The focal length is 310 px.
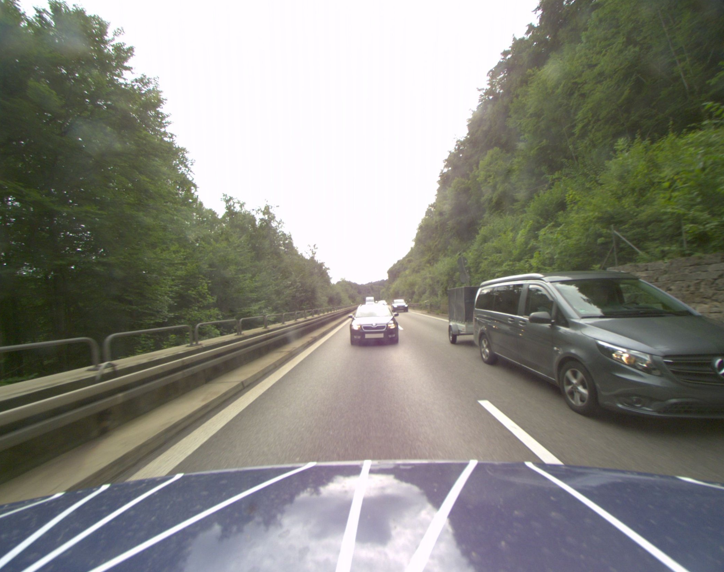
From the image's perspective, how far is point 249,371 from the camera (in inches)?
296

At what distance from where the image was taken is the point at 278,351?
10.3 meters

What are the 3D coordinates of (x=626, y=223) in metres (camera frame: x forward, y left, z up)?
(10.77, -9.11, 2.13)

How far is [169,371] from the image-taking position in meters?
4.84

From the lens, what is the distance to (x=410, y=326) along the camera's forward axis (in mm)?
18921

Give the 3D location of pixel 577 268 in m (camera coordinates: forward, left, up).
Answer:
(11.71, -8.13, 0.61)

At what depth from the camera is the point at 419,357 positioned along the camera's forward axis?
894 centimetres

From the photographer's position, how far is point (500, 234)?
21.2m

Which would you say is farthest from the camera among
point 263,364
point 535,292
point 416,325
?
point 416,325

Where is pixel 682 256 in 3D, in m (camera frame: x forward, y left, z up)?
(7.98, -8.27, 0.75)

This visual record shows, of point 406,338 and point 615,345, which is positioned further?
point 406,338

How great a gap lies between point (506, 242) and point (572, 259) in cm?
665

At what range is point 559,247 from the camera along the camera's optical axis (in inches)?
512

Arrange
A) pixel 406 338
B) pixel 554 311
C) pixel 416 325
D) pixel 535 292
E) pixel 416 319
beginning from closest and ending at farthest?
pixel 535 292, pixel 554 311, pixel 406 338, pixel 416 325, pixel 416 319

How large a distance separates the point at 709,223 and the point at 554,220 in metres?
10.5

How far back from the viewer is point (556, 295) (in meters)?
6.79

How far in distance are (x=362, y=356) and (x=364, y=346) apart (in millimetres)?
1882

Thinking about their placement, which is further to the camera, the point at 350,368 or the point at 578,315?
the point at 350,368

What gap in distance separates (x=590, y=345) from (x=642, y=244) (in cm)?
818

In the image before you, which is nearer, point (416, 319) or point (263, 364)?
point (263, 364)

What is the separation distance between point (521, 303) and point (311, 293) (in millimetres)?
33765

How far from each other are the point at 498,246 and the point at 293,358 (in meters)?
15.3

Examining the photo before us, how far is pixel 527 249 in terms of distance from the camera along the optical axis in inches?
683
